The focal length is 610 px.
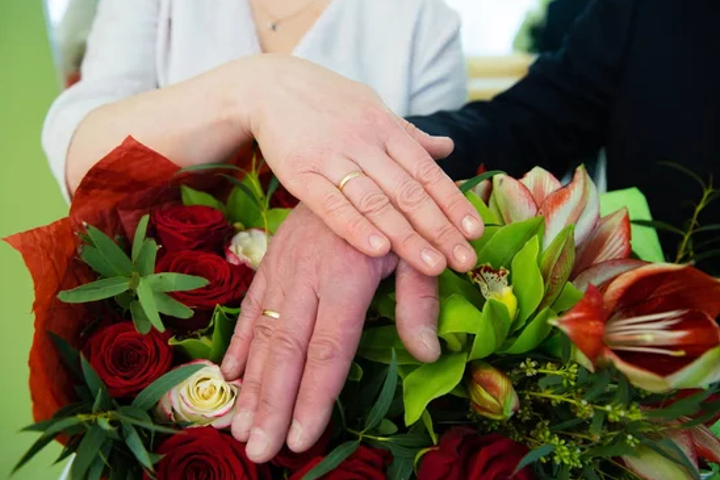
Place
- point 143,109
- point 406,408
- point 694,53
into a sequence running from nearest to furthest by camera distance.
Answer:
point 406,408, point 143,109, point 694,53

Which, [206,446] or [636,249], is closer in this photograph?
[206,446]

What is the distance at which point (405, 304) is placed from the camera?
1.46 ft

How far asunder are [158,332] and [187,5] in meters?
0.59

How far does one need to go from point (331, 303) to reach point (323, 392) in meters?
0.07

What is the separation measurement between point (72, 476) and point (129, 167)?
0.26 m

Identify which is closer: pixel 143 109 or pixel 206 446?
pixel 206 446

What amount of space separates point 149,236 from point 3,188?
42 centimetres

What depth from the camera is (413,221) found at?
511 millimetres

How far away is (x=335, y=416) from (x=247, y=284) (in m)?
0.14

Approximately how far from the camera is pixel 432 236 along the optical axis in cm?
49

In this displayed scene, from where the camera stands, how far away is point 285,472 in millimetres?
429

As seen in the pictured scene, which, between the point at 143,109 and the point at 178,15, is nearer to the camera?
the point at 143,109

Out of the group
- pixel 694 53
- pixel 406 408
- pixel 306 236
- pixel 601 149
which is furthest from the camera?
pixel 601 149

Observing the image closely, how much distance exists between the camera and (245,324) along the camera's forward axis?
18.9 inches

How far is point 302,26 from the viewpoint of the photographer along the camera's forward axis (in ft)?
3.10

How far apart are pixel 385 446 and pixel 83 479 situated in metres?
0.19

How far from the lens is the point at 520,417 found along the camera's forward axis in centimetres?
42

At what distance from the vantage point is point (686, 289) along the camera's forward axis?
36 cm

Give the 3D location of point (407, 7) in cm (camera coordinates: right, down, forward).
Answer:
(7, -36, 95)

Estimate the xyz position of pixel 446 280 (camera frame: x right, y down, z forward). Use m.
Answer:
(0.07, 0.03, 0.49)

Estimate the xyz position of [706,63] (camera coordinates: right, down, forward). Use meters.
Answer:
(0.46, -0.23, 0.81)

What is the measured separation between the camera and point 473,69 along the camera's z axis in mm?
1844
